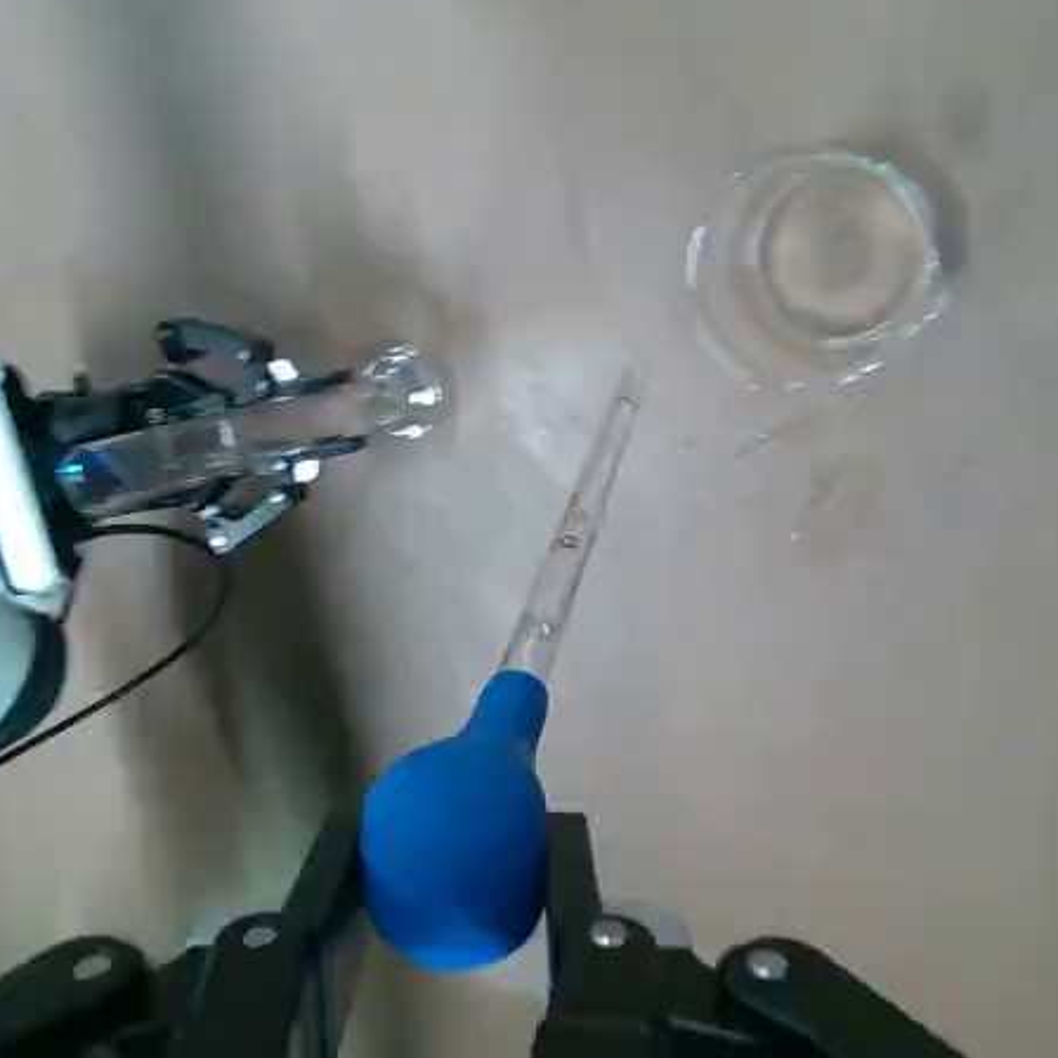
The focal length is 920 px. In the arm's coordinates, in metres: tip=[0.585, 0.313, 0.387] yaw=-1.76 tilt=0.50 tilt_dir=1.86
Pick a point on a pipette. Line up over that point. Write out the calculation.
Pipette: at (464, 839)
Going straight down, the gripper lands at: (460, 853)
Error right in the image ≈ 0.009 m
Error up in the image ≈ 0.016 m
Image right, in the arm's axes = (cos(yaw), sin(yaw)) = (cos(-1.76), sin(-1.76)) = (-0.188, -0.982)
Image up, in the arm's axes = (-sin(yaw), cos(yaw)) = (0.982, -0.188)
Move = error right × image right + error up × image up = 0.009 × (-0.188, -0.982) + 0.016 × (0.982, -0.188) = (0.014, -0.012) m
Target = tip + move = (0.585, 0.313) + (0.014, -0.012) = (0.599, 0.301) m
Distance to move = √(0.014² + (-0.012)²) = 0.018 m
Lined up before the move (within 0.02 m)? 0.018 < 0.02, so yes
